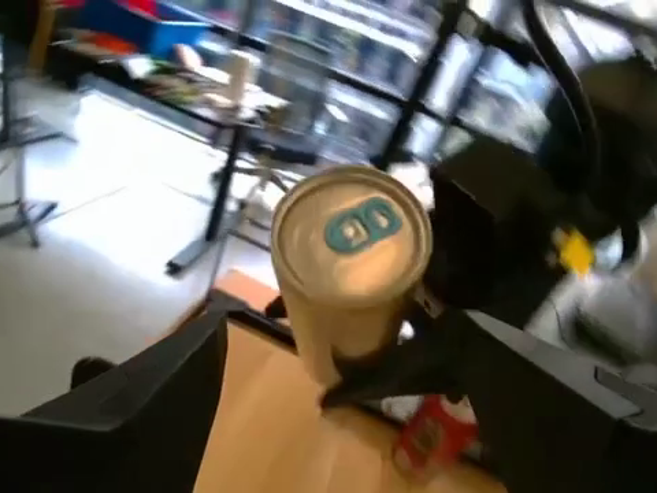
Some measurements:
the spot at pixel [162, 69] camera depth (metres)	1.9
the spot at pixel [316, 97] depth (from camera) (metres)	3.1
extra depth of the spot at pixel [227, 162] over the spot at pixel [639, 210] (metres)	2.0
the spot at pixel [304, 77] z distance from camera (metres)	3.1
the spot at pixel [170, 26] z-depth (metres)	2.1
real distance the spot at pixel [227, 162] to the spot at pixel [304, 77] (metres)	1.2
